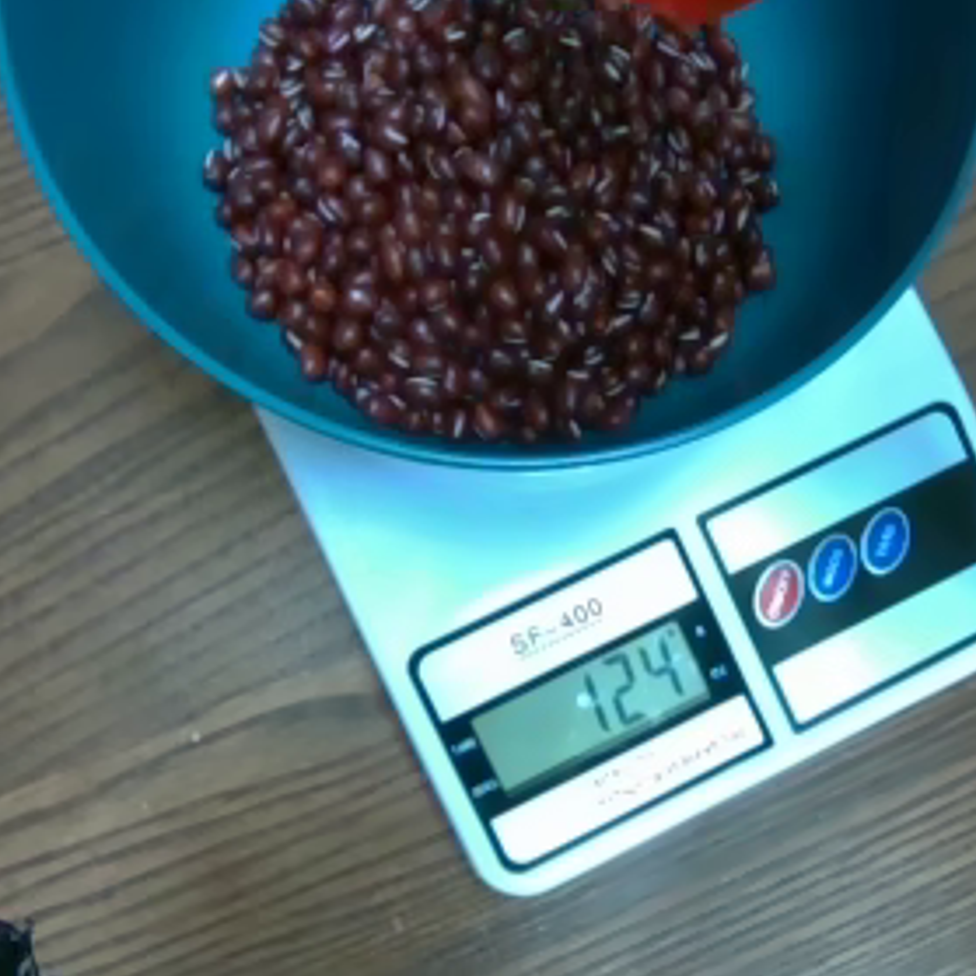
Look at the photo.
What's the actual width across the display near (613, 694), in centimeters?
roughly 2.0 cm
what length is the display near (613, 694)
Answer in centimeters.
roughly 5.2 cm
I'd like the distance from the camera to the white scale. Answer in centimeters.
roughly 26.0 cm
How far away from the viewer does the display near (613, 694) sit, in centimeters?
roughly 26.0 cm
